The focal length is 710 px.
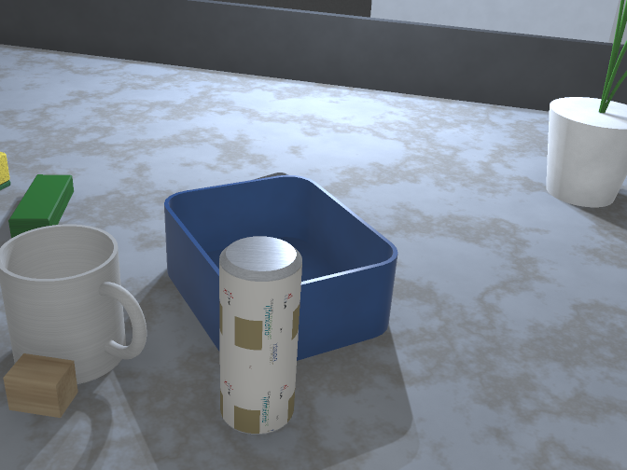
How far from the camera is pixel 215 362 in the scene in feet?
1.855

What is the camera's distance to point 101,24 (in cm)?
131.5

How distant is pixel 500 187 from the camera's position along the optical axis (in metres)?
0.904

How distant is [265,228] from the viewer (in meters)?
0.734

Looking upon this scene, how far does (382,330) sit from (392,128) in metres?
0.537

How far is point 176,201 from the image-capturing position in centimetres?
66.7

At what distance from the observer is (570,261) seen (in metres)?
0.744

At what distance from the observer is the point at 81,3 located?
1305 millimetres

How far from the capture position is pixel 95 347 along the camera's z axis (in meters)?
0.528

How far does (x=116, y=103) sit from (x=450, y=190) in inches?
21.52

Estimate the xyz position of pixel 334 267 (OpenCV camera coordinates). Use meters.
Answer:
(0.021, 0.032, 0.698)

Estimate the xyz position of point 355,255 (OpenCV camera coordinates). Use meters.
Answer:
(0.039, 0.019, 0.656)

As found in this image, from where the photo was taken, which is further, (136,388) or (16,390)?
(136,388)

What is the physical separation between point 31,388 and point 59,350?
0.034 metres

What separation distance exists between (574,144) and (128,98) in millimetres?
683

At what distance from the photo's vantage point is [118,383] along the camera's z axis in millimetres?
537

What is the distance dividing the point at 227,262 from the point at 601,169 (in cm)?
56.3

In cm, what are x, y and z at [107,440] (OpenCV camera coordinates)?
(-14.0, 14.0, 48.5)

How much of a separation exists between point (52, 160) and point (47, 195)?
6.05 inches
